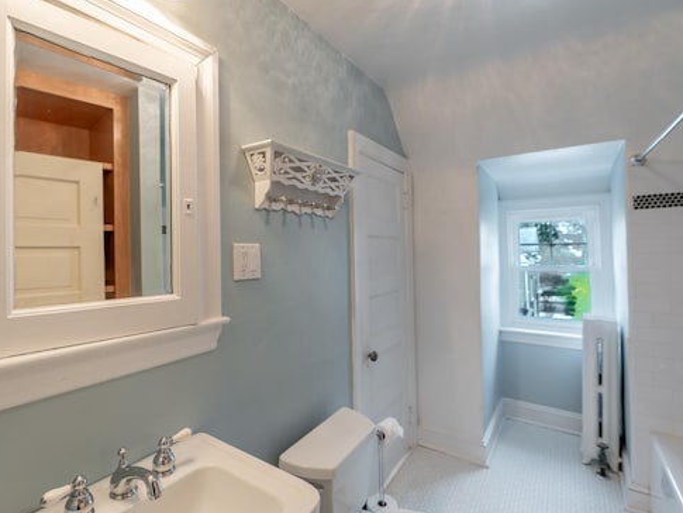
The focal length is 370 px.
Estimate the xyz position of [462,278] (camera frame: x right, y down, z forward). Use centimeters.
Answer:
(76, 13, 252)

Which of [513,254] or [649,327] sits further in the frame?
[513,254]

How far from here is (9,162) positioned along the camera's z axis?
690 mm

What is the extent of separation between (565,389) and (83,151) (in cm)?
348

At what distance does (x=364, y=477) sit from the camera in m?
1.47

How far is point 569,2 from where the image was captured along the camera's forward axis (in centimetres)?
159

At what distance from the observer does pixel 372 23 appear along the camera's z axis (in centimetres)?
164

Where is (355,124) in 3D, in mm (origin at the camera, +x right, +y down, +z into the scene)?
(63, -712, 1982)

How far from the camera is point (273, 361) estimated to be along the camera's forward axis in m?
1.38

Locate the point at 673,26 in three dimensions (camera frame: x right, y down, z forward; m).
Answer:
(1.43, -1.01, 1.76)

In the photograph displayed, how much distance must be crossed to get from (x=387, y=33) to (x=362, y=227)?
0.94 metres

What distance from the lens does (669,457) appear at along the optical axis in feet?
6.06

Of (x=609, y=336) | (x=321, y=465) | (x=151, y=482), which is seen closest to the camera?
(x=151, y=482)

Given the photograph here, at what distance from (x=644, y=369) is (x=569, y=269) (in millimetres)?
1263

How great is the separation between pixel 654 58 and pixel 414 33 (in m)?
1.12

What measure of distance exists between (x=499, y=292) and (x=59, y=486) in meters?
3.21

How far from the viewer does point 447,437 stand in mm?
2602

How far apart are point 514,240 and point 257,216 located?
273 centimetres

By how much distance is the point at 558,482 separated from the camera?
2358 millimetres

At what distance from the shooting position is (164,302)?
0.99 m

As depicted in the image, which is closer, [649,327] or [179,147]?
[179,147]

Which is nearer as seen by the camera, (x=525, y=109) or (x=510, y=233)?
(x=525, y=109)

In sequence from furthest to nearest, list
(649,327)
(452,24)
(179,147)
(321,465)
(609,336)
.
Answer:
1. (609,336)
2. (649,327)
3. (452,24)
4. (321,465)
5. (179,147)
